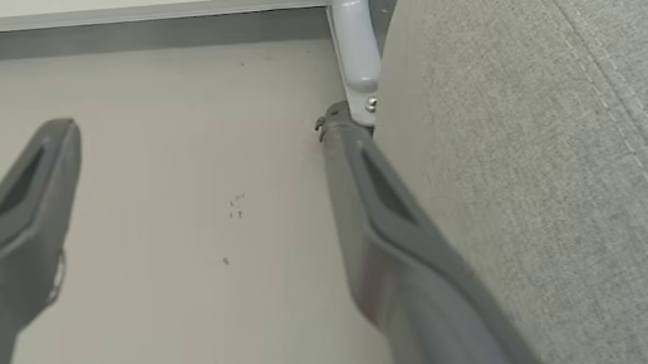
shallower of the surface at 168,106 and the surface at 459,113: The surface at 459,113
shallower of the surface at 222,190 and the surface at 288,324: The surface at 288,324
shallower of the surface at 240,143 and the surface at 526,55: The surface at 526,55
depth of the surface at 315,335: 520 millimetres
Euclidean the surface at 459,113–the surface at 168,106: 456 millimetres
true distance the surface at 288,324 to the surface at 222,190: 149 millimetres
